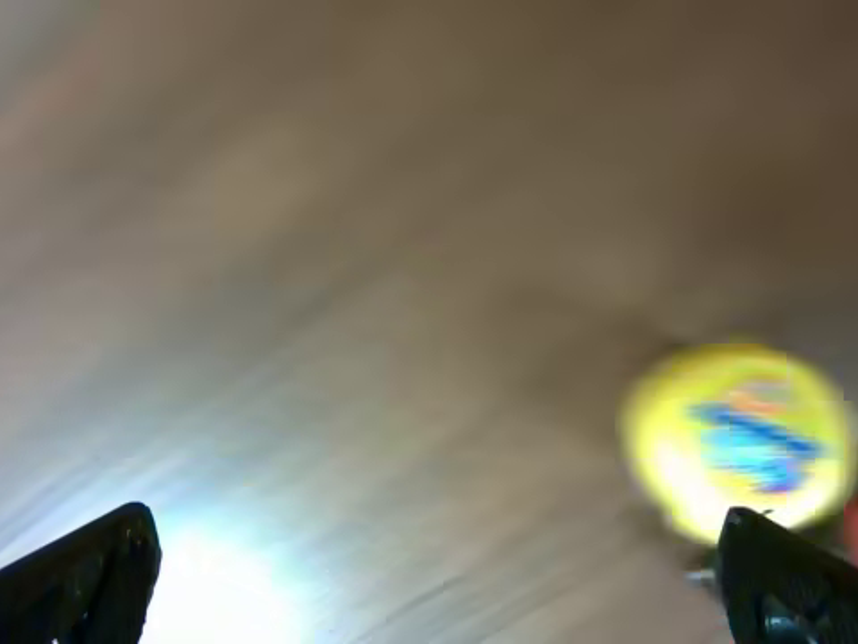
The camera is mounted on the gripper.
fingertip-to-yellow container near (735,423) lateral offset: Right: 12 centimetres.
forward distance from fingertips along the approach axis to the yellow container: 12 centimetres.
